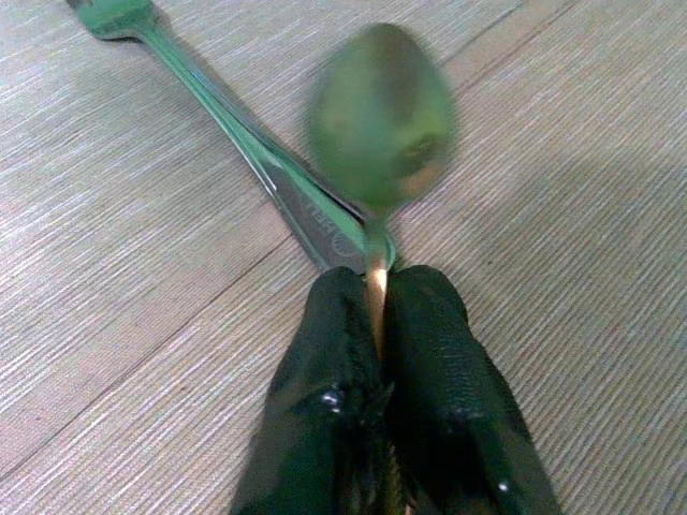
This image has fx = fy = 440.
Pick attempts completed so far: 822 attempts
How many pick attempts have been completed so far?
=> So far, 822 pick attempts have been completed.
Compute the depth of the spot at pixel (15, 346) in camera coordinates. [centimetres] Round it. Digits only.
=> 11
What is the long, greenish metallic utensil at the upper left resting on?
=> It is lying on a pale surface with fine stripes.
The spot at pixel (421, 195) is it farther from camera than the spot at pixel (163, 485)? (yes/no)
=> Yes
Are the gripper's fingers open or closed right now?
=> Closed on a thin handle
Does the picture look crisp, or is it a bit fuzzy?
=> Somewhat blurry and grainy
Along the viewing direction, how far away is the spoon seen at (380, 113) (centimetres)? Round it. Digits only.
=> 12
